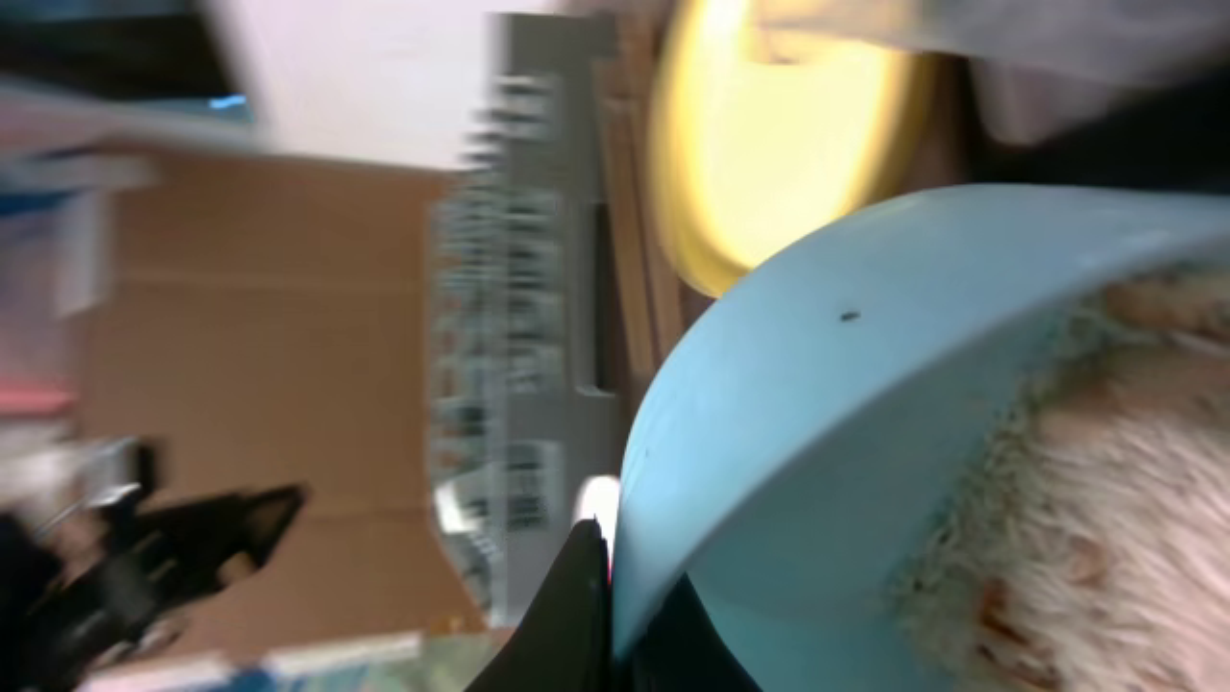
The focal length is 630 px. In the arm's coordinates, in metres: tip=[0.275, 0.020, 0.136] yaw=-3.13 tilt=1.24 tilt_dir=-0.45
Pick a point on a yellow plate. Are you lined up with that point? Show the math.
Yellow plate: pixel (783, 116)
Spot straight below the gripper: (981, 521)
Offset right in the picture ≈ -0.154 m
Offset up in the picture ≈ 0.143 m
Picture right, in the arm's axes = (cos(yaw), sin(yaw)) = (cos(-3.13), sin(-3.13)) = (-1.000, -0.012)
Picture up, in the arm's axes = (-sin(yaw), cos(yaw)) = (0.012, -1.000)
Move = offset right * picture right + offset up * picture up = -0.154 * (-1.000, -0.012) + 0.143 * (0.012, -1.000) = (0.156, -0.141) m
Goal = tip + move = (0.275, 0.020) + (0.156, -0.141) = (0.431, -0.121) m
Distance to move = sqrt(0.156^2 + (-0.141)^2) = 0.210 m
Lined up (within 0.02 m)? 0.210 >= 0.02, so no
